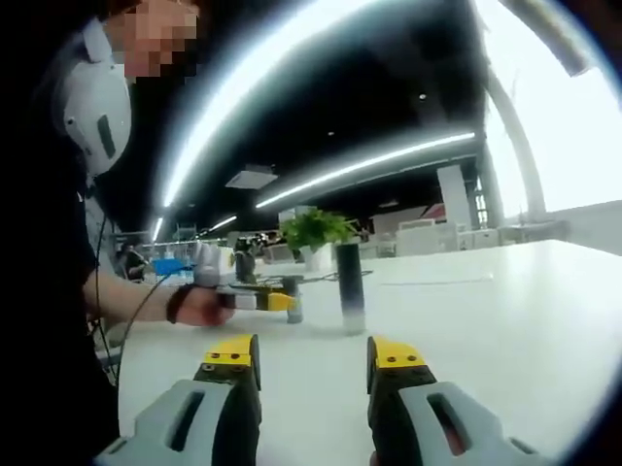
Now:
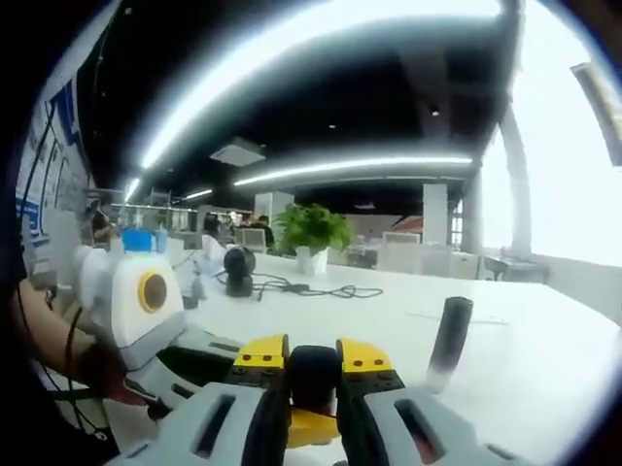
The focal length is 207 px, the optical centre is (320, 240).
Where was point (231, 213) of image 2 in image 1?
[260, 234]
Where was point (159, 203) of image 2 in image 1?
[187, 237]
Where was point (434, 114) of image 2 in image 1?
[422, 96]
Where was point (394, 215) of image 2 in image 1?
[418, 206]
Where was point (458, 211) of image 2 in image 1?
[478, 188]
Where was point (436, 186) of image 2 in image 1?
[450, 169]
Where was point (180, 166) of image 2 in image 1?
[199, 200]
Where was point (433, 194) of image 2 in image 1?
[449, 177]
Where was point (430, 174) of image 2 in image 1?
[440, 157]
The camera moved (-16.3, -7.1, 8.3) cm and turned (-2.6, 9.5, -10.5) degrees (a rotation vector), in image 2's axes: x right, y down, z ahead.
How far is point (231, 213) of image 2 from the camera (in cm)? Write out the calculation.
In image 1: (260, 234)
Lens distortion: too large to triangulate
Estimated depth ≈ 486.0 cm
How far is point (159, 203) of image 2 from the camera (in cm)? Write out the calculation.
In image 1: (187, 237)
Lens distortion: too large to triangulate
Estimated depth ≈ 401.8 cm
